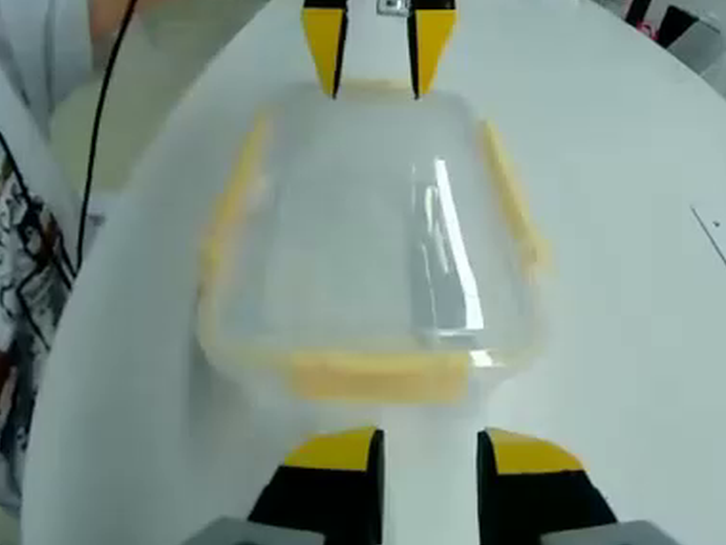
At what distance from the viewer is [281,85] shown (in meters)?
0.410

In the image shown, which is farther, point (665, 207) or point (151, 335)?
point (665, 207)

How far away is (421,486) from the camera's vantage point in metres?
0.174

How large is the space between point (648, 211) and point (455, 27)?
490mm

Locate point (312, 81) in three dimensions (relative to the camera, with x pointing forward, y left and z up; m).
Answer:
(0.419, 0.064, 0.214)

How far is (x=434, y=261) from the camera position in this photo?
263 mm

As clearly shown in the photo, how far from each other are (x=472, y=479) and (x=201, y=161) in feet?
1.016

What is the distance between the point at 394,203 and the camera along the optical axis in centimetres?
29.7

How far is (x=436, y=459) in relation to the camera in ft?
0.598

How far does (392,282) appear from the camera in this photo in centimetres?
25.1

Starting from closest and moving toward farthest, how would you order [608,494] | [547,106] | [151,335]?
[608,494]
[151,335]
[547,106]

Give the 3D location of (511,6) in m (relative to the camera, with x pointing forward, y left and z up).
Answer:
(0.817, -0.351, 0.683)

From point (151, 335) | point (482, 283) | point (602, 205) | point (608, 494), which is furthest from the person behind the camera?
point (602, 205)

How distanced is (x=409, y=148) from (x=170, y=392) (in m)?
0.270

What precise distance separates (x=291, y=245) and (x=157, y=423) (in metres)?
0.141

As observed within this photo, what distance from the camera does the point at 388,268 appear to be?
0.258 meters

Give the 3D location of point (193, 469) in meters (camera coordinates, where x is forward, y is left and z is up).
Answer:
(0.172, 0.088, -0.097)

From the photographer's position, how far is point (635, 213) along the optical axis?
315 mm

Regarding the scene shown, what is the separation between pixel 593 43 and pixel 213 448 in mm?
1011

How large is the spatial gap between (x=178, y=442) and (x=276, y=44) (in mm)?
508

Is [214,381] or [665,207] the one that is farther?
[665,207]

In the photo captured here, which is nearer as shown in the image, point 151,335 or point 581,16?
point 151,335

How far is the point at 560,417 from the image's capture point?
19.5 centimetres
